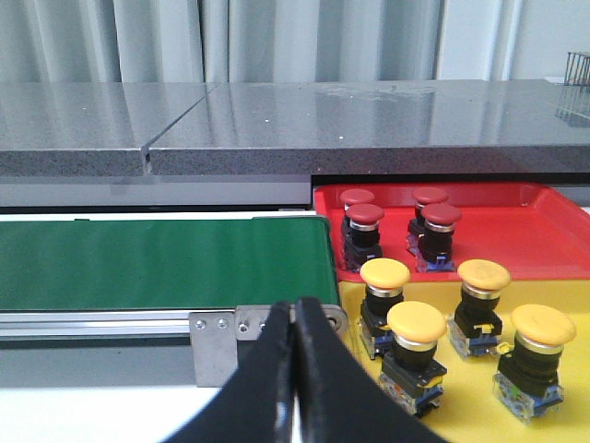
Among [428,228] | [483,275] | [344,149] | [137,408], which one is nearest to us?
[137,408]

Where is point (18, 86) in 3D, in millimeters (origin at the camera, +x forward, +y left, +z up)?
(1136, 678, 309)

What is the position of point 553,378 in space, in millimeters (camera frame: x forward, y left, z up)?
(308, -176, -113)

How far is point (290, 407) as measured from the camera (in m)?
0.07

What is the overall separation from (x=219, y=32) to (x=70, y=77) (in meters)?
0.43

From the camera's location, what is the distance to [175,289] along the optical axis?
1.142 ft

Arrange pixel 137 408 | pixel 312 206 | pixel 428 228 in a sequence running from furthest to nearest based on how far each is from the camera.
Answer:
pixel 312 206, pixel 428 228, pixel 137 408

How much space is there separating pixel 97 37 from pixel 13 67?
279mm

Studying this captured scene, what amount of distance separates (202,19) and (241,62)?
0.14m

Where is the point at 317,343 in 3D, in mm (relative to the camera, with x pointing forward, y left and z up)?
(89, -5, -26)

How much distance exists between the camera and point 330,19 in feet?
3.84

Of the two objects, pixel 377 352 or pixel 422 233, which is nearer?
pixel 377 352

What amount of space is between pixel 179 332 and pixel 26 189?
1.427ft

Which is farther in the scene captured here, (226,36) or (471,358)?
(226,36)

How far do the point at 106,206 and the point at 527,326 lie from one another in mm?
553

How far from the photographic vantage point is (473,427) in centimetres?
31.6

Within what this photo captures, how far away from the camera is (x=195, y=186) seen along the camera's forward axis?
0.64 meters

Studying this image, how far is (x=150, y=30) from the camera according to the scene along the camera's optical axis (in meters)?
1.18

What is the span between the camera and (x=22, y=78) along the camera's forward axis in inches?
49.51

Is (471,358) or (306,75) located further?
(306,75)

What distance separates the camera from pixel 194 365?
343 mm

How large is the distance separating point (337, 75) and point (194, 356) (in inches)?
41.11

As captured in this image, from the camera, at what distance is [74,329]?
0.33m
